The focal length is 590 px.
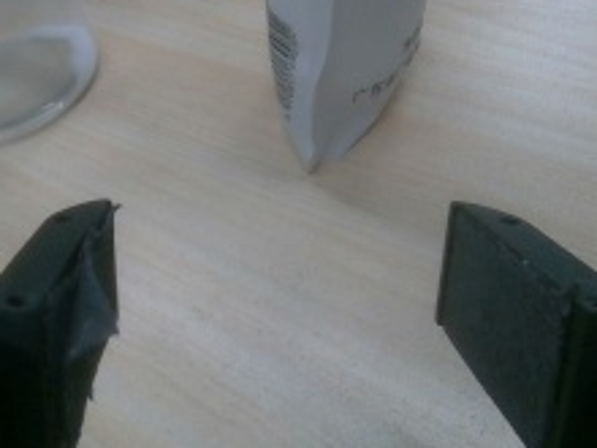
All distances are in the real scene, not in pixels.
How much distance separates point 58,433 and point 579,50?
8.28 inches

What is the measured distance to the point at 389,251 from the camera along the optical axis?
175mm

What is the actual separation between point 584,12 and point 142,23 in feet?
0.585

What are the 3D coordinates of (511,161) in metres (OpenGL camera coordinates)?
(0.064, 0.019, -0.190)

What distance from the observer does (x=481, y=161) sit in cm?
19.1

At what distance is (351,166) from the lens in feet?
0.642

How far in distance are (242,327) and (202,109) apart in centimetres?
9.3

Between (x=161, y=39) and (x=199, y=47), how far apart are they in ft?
0.068

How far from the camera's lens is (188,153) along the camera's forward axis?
0.208m

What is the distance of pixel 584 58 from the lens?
21.2cm

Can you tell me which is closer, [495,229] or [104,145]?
[495,229]

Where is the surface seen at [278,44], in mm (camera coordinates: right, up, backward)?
(-6, 52, -170)

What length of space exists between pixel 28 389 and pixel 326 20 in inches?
4.72

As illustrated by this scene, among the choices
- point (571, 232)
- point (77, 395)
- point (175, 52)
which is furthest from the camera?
point (175, 52)

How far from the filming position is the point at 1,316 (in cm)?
6.3

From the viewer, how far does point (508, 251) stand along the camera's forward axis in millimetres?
82

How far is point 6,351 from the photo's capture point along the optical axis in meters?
0.064

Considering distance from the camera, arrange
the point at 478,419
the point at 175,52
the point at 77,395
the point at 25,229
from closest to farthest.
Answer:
the point at 77,395, the point at 478,419, the point at 25,229, the point at 175,52

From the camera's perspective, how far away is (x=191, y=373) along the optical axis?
0.159m

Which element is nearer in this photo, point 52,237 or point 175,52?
point 52,237

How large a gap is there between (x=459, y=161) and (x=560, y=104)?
4.0 centimetres

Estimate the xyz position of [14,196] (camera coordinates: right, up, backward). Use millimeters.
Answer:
(-104, 10, -206)

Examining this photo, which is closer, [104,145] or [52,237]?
[52,237]
